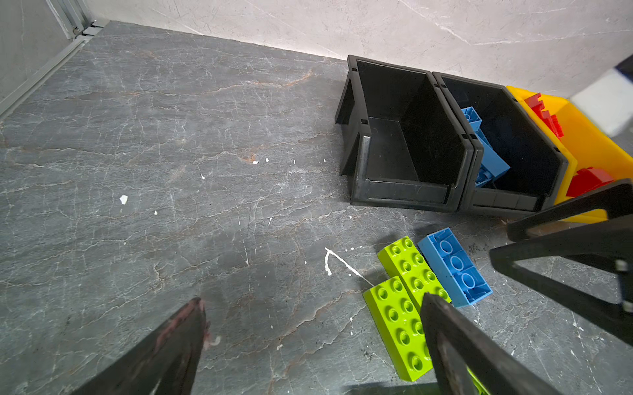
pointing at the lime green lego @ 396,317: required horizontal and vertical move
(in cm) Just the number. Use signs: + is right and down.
[6.7, 8.0]
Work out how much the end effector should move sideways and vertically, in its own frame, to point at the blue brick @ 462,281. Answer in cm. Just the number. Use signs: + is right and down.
[13.9, 7.9]
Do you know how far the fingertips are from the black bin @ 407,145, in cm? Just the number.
29.1
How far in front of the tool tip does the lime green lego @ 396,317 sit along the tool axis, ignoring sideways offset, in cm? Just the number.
5.4
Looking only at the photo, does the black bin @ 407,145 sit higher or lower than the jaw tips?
higher
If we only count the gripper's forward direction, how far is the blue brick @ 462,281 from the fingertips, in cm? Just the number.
8.5
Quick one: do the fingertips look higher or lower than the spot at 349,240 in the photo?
lower
